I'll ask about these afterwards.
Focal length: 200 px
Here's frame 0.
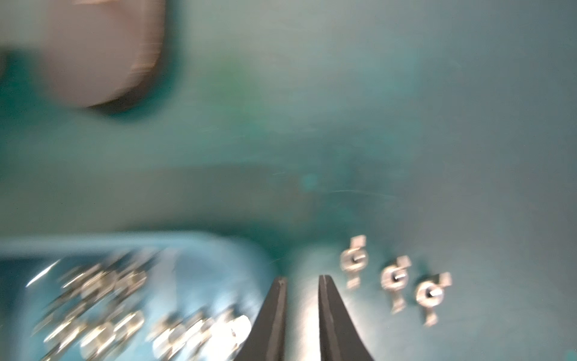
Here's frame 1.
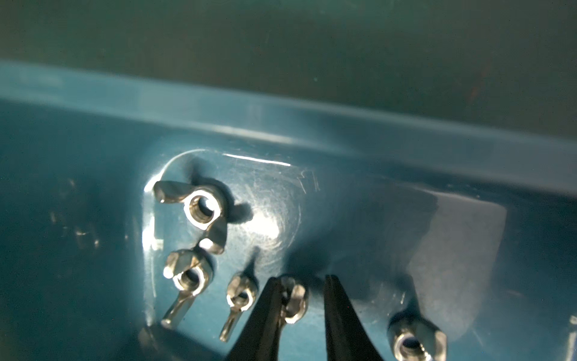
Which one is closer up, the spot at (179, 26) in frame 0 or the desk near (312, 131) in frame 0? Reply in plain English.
Looks like the desk near (312, 131) in frame 0.
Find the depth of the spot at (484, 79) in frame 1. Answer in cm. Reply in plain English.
8.3 cm, roughly.
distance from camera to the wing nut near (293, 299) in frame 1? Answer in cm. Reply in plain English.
That's 9.1 cm.
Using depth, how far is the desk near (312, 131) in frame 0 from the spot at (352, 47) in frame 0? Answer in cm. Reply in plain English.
Roughly 8.5 cm in a straight line.
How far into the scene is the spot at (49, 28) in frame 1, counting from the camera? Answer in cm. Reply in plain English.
It's roughly 10.6 cm from the lens.
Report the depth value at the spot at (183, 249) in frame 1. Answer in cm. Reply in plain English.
11.1 cm, roughly.
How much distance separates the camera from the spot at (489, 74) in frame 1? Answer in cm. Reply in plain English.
Looks like 8.2 cm.
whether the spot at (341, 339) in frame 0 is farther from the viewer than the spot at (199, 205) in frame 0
No
